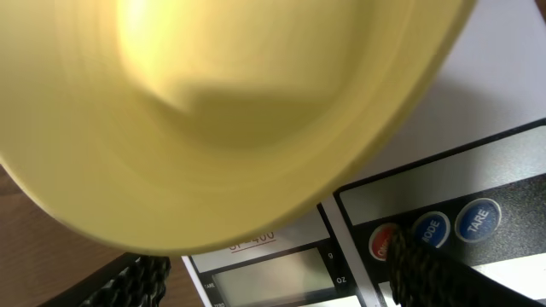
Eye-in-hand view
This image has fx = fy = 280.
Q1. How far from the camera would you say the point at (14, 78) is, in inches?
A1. Roughly 2.9 inches from the viewpoint.

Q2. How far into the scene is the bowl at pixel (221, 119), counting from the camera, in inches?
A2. It's 3.8 inches away.

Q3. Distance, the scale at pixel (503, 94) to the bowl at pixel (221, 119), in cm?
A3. It's about 8.8 centimeters.

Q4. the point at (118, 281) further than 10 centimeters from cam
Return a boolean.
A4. false

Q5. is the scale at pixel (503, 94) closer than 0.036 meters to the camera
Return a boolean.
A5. false

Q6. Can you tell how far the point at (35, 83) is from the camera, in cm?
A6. It's 7.7 centimeters away.

